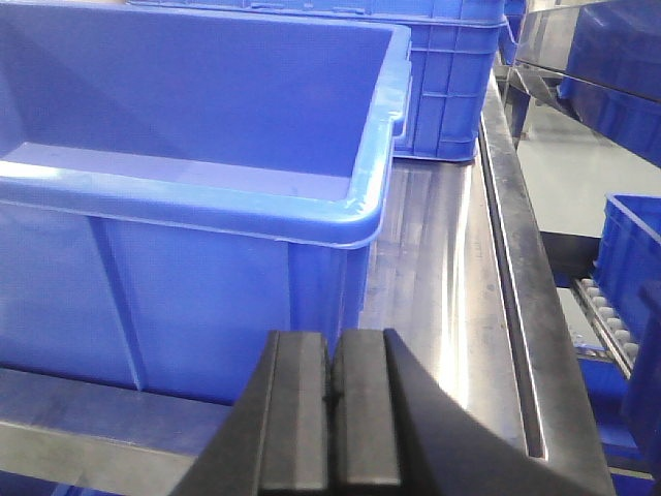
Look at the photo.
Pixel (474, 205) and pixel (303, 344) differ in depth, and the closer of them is pixel (303, 344).
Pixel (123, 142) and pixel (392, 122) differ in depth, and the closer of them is pixel (392, 122).
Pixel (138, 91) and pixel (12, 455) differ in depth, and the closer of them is pixel (12, 455).
